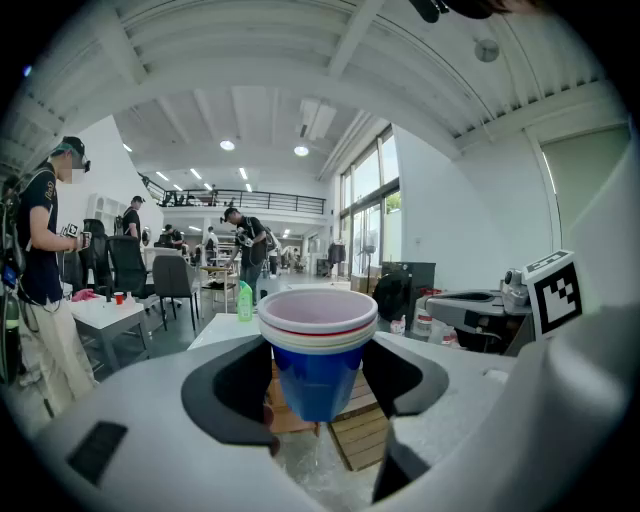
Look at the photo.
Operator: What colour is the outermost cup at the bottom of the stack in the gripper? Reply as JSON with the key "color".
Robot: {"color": "blue"}
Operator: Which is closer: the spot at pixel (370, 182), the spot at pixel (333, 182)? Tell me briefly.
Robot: I'd say the spot at pixel (370, 182).
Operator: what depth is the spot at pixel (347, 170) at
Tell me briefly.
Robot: Approximately 5.55 m.
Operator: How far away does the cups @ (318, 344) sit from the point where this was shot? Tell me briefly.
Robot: 0.08 m, roughly.
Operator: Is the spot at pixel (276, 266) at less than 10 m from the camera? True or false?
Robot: True.
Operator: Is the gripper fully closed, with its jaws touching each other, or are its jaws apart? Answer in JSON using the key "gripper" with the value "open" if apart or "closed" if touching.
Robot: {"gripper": "open"}
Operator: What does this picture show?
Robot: A wide-angle view from a gripper holding a stack of plastic cups in a large white room where several people are standing and working around tables and chairs.
